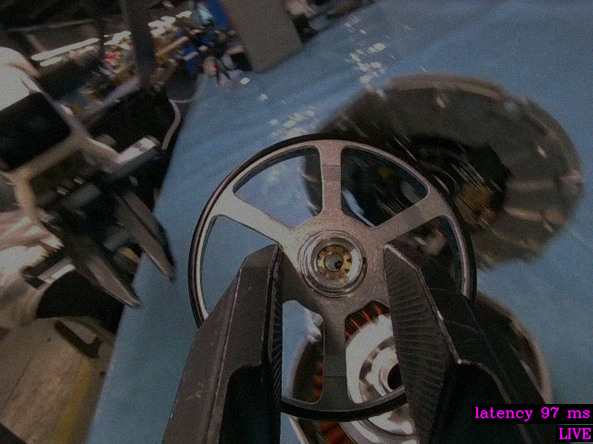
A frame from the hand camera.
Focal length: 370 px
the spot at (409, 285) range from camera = 7.9cm
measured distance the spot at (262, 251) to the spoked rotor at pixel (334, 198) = 2.4cm
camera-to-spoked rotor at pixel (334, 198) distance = 9.9cm
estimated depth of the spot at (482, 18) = 49.0cm
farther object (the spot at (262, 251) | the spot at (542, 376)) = the spot at (542, 376)
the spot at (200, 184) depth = 47.2cm
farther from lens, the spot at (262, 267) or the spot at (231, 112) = the spot at (231, 112)
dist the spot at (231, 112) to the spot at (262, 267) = 63.4cm
